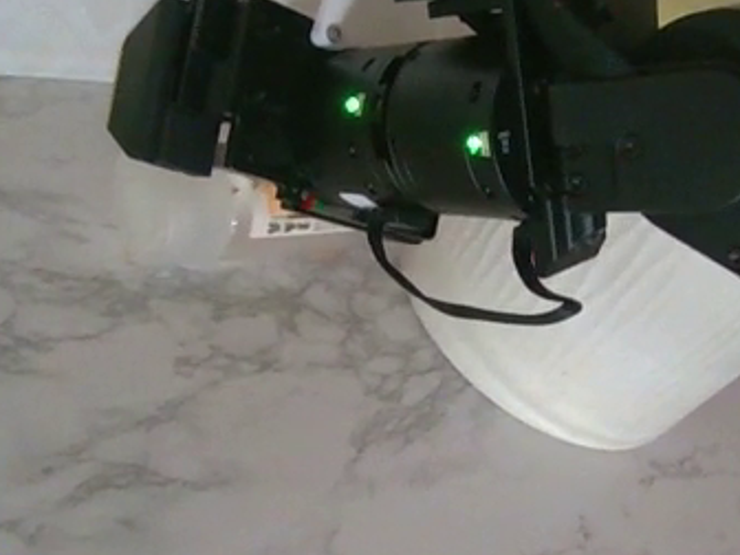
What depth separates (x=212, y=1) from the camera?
310mm

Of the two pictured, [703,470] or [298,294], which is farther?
[703,470]

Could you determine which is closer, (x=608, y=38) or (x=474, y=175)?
(x=608, y=38)

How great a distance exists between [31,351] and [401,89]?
8.16 inches

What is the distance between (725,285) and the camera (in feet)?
1.275

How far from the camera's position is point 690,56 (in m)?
0.199

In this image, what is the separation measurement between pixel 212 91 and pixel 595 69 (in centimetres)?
14.8

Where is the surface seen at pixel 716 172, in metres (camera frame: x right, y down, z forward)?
(0.079, -0.024, 0.191)

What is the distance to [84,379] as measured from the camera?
0.380 metres

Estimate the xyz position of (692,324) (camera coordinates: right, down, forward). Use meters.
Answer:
(0.160, 0.023, 0.410)

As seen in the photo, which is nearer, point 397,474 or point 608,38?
point 608,38

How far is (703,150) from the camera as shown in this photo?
192mm

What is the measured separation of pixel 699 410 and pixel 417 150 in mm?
405

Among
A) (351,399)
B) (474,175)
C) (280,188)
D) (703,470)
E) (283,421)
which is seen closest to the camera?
(474,175)

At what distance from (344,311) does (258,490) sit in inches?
5.21

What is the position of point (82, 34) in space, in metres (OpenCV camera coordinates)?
(-0.151, -0.129, 0.497)

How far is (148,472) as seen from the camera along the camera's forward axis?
362mm

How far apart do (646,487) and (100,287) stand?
321mm

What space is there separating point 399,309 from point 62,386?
0.197m

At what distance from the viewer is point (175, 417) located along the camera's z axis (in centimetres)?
38.7

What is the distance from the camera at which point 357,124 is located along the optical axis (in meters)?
0.283

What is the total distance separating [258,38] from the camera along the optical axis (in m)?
0.307

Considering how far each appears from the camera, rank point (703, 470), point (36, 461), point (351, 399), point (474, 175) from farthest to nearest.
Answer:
point (703, 470) > point (351, 399) > point (36, 461) > point (474, 175)
